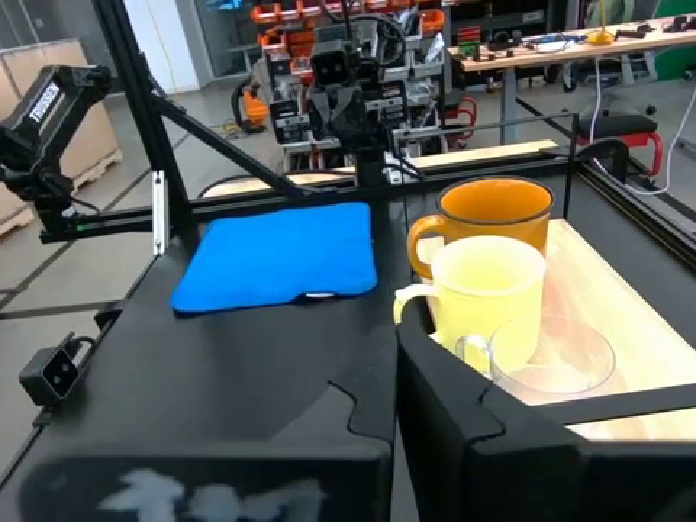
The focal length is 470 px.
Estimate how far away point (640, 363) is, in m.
0.374
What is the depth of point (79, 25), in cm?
455.9
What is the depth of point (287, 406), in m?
0.444
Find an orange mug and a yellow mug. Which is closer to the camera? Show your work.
Orange mug: pixel (487, 205), depth ≈ 48.4 cm
Yellow mug: pixel (487, 267), depth ≈ 38.9 cm
Comparison: 38.9 < 48.4
Answer: yellow mug
